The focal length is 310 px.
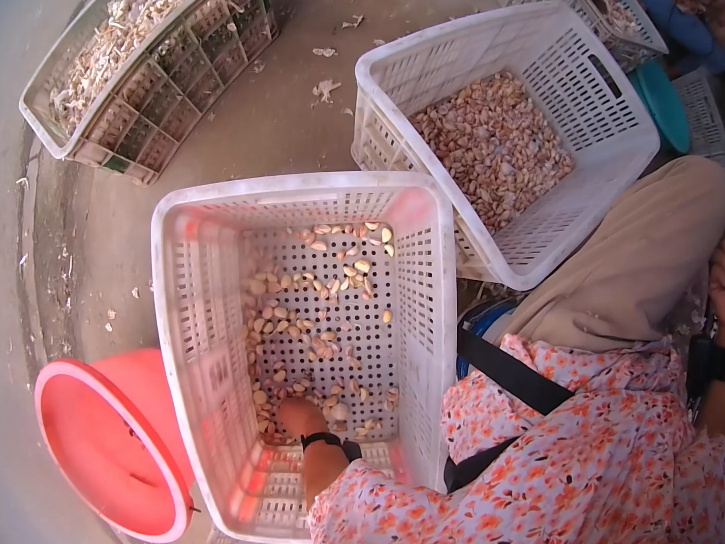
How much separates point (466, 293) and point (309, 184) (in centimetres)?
46.5

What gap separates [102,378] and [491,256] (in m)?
0.560

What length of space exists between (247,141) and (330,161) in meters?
0.199

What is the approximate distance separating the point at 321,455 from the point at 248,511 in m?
0.197

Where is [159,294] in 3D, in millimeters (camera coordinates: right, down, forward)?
(-246, 26, 320)

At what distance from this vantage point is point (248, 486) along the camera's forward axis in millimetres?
472

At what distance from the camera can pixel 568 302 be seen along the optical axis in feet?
0.908

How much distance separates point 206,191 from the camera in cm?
32.5

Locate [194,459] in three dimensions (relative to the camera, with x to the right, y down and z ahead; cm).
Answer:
(-23.8, 26.1, 33.3)

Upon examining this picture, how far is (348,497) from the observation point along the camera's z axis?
0.819 ft

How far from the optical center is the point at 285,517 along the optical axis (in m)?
0.404

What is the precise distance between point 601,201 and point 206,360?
0.659m

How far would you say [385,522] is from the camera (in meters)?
0.196

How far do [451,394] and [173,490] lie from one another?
16.48 inches

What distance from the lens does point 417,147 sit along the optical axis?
0.334 m

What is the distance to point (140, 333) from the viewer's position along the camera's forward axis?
62.9 cm

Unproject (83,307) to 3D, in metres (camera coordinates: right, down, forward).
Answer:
(-0.795, 0.095, 0.616)

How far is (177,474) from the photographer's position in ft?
1.039
